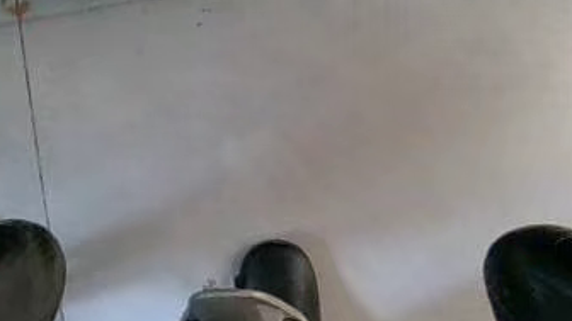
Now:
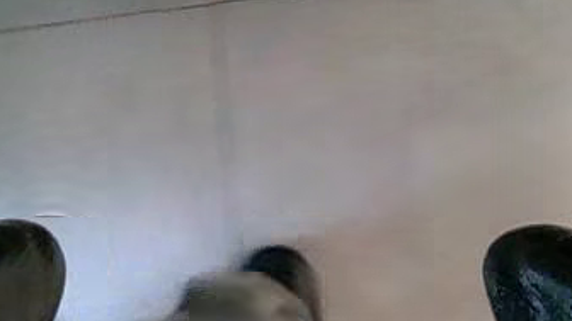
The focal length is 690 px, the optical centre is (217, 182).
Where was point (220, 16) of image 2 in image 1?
[28, 34]
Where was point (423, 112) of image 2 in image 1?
[230, 123]
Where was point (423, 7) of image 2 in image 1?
[224, 17]
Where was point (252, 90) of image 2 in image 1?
[63, 107]
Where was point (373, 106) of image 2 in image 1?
[181, 118]
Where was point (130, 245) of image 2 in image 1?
out of view
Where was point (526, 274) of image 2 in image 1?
on the gripper
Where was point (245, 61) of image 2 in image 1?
[55, 79]
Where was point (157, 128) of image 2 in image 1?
out of view
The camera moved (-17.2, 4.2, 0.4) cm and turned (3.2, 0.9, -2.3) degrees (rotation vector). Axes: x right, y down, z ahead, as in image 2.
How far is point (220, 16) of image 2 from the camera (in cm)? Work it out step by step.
Same point in image 1: (28, 34)
Lens distortion: small
Without the rotation = (28, 34) rotated by (-3.2, -0.9, 2.3) degrees = (24, 66)
Parallax in x = 24 − 220 = -196 px
Pixels from centre = 24 − 217 = -193 px
Depth = (focal length × move right − pixels from centre × move ahead) / parallax = (690 × (-17.2) − (-193) × 0.4) / (-196) = (-11868 − (-77.2)) / (-196) = -11790.8 / (-196) = 60.2 cm
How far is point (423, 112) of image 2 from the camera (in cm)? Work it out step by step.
Same point in image 1: (230, 123)
Lens distortion: small
Without the rotation = (230, 123) rotated by (-3.2, -0.9, 2.3) degrees = (221, 162)
Parallax in x = 221 − 423 = -202 px
Pixels from centre = 221 − 217 = 4 px
Depth = (focal length × move right − pixels from centre × move ahead) / parallax = (690 × (-17.2) − 4 × 0.4) / (-202) = (-11868 − 1.6) / (-202) = -11869.6 / (-202) = 58.8 cm
